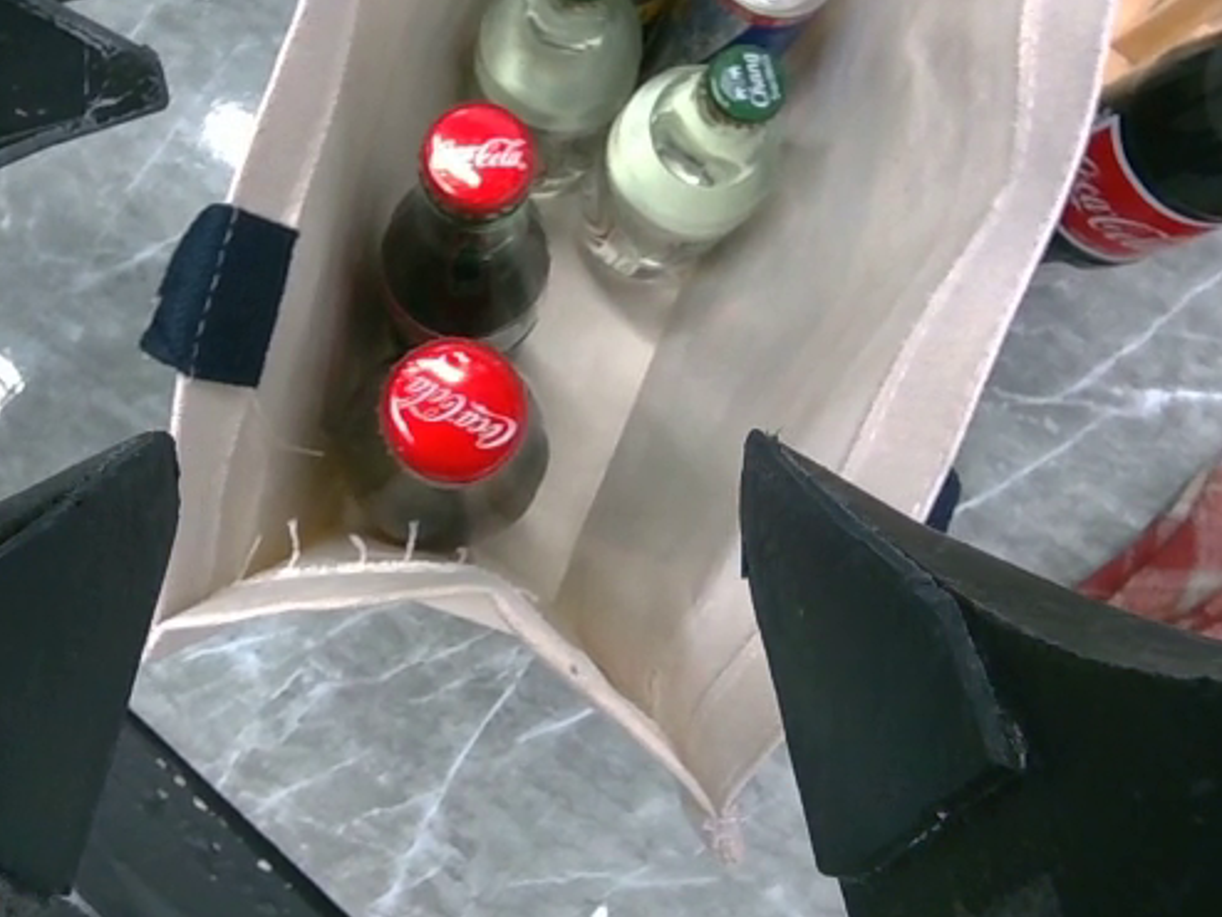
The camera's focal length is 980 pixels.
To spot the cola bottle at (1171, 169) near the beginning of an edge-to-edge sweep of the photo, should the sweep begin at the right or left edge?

right

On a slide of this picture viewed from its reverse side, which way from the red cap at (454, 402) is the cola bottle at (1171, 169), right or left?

left

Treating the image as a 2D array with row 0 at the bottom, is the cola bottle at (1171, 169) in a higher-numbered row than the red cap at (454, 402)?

yes

